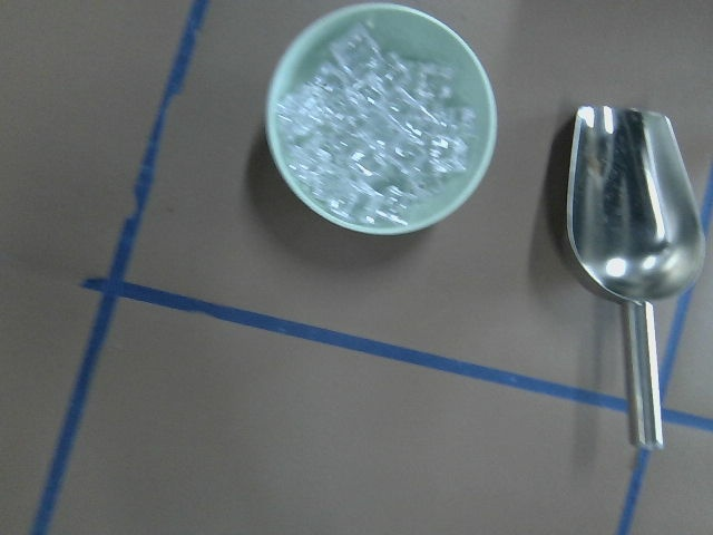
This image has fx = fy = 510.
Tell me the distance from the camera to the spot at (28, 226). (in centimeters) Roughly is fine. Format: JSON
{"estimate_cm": 32}
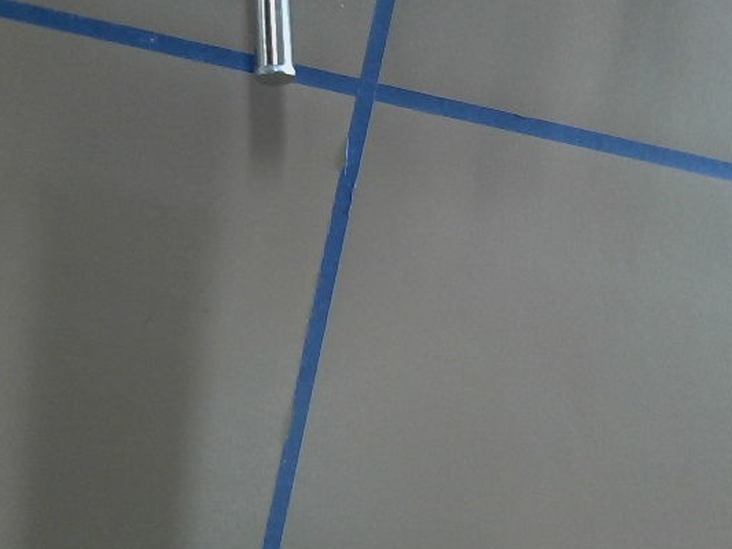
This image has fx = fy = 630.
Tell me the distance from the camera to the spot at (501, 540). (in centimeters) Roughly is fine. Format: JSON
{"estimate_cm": 38}
